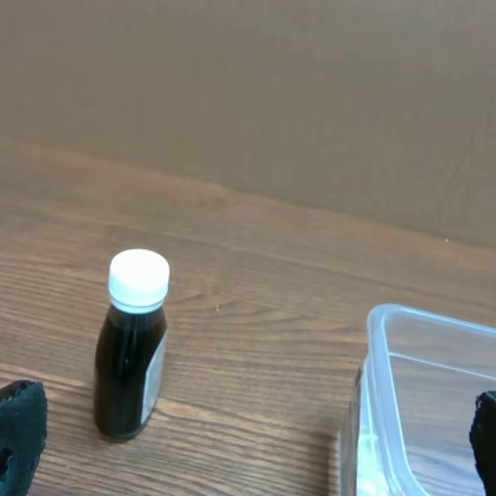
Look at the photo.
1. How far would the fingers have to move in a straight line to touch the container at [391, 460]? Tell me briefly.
Approximately 11.4 centimeters.
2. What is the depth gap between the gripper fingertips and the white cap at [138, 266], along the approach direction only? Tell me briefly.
Around 12.6 centimeters forward.
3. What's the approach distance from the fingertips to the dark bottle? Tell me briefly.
11.1 centimeters forward.
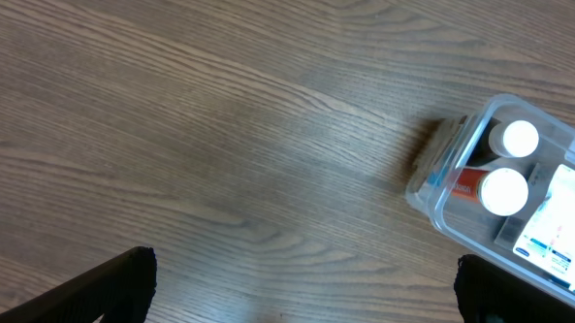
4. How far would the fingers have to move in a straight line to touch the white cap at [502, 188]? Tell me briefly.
Approximately 19.0 centimeters.
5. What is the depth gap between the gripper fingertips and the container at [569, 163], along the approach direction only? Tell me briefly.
Around 22.6 centimeters forward.
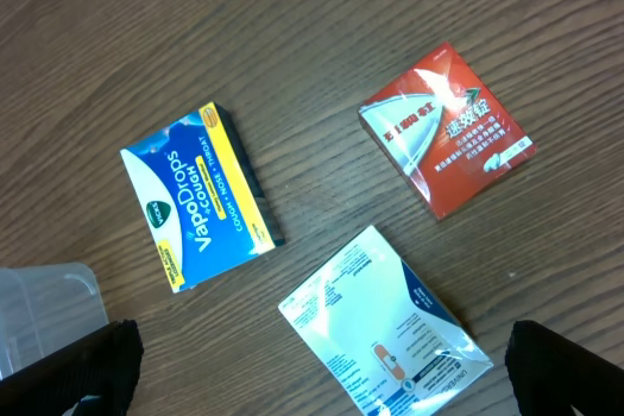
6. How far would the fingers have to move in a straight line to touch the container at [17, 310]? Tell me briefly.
Approximately 22.1 centimeters.
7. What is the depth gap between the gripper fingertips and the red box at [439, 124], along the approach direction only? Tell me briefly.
Around 16.4 centimeters forward.
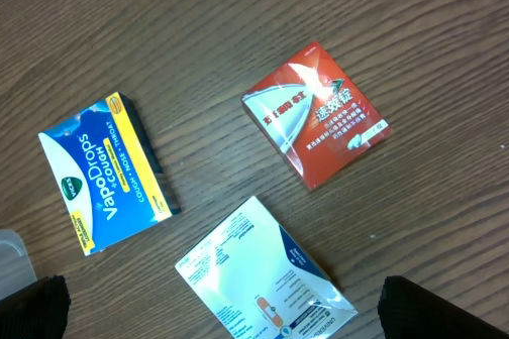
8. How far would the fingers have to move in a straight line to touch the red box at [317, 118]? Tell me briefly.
Approximately 17.6 centimeters.
